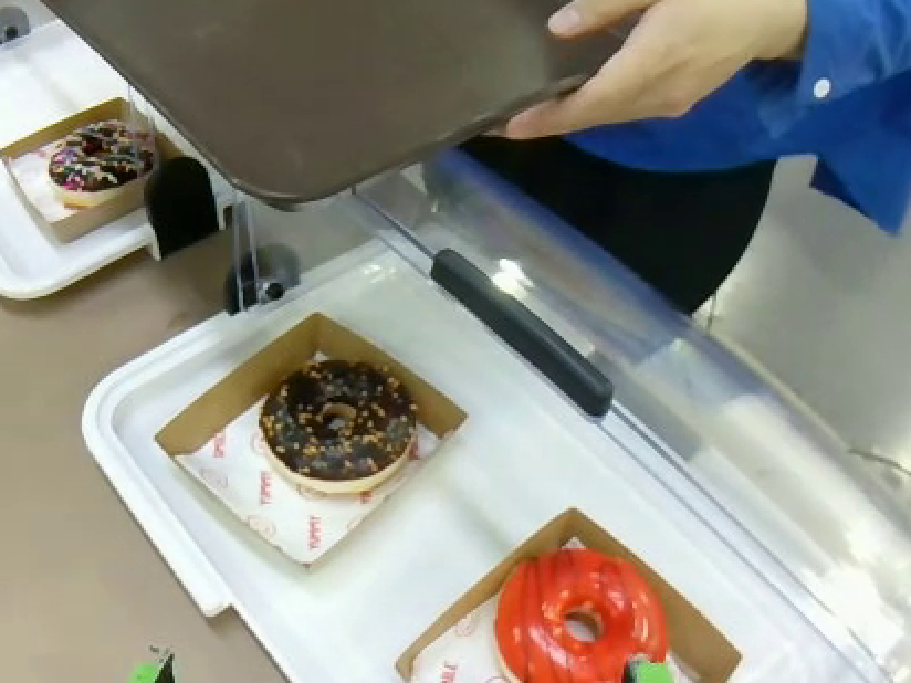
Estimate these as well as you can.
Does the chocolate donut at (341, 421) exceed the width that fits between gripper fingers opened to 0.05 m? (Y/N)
Y
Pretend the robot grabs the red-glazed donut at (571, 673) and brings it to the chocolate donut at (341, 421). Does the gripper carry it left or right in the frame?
left
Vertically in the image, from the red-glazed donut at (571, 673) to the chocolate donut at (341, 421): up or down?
up
